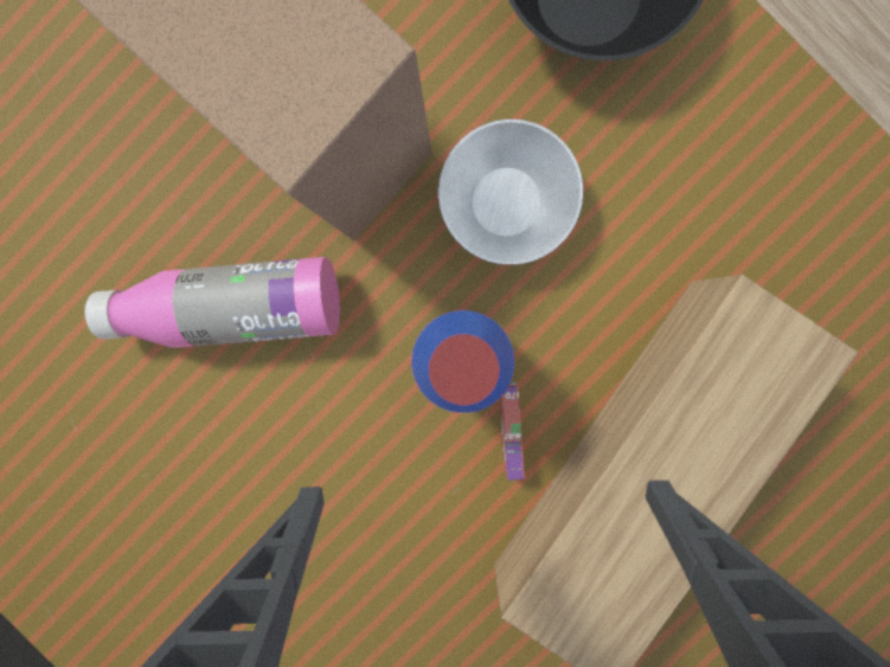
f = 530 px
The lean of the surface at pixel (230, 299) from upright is 86°.
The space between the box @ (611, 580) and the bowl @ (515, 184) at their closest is 3.4 inches.
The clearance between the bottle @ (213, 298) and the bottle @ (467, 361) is 2.2 inches.
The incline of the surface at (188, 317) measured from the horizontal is 17°.
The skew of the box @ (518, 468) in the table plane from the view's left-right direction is 85°.
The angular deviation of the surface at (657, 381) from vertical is 0°.
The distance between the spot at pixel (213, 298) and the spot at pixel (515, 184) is 7.8 inches.
